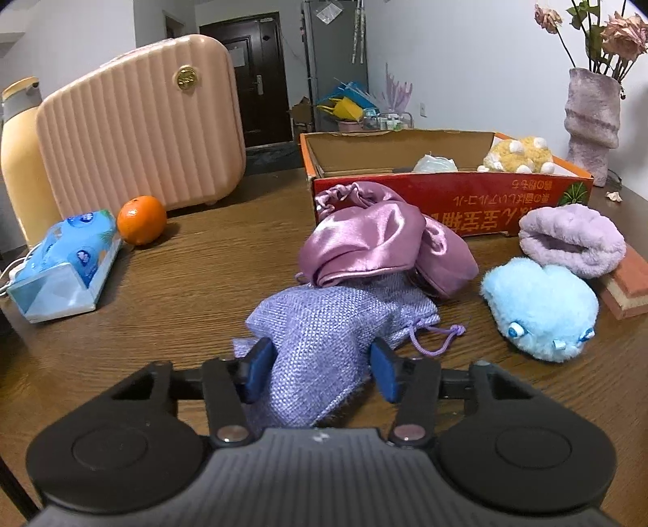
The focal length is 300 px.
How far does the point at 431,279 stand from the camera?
18.4cm

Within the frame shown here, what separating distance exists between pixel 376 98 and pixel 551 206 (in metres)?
2.598

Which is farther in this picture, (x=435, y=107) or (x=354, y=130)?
(x=354, y=130)

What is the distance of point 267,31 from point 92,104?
451.2 centimetres

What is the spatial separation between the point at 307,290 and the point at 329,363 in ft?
0.171

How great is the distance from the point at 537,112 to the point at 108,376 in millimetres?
1215

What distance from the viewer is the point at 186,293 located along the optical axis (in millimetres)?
236

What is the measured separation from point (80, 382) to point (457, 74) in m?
1.646

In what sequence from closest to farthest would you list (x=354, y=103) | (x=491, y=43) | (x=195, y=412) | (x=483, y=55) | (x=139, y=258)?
(x=195, y=412)
(x=139, y=258)
(x=491, y=43)
(x=483, y=55)
(x=354, y=103)

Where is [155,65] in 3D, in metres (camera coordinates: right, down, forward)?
(-0.198, -0.243, 0.257)

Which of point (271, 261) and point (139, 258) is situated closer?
point (271, 261)

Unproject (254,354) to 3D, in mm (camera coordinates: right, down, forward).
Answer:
(-27, 33, 115)

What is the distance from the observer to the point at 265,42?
11.288 feet

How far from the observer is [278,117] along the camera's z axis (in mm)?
4176

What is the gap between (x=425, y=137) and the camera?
41.6cm

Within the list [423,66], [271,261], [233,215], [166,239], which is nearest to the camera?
[271,261]

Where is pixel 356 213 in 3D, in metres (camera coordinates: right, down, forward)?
(0.020, -0.035, 0.180)

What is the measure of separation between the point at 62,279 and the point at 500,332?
351 mm

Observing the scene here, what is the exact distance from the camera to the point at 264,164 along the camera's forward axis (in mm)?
1136

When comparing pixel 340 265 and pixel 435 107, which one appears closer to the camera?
pixel 340 265

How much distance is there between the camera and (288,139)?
4415 mm

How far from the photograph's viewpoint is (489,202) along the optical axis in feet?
0.782

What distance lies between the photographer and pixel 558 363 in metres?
0.142
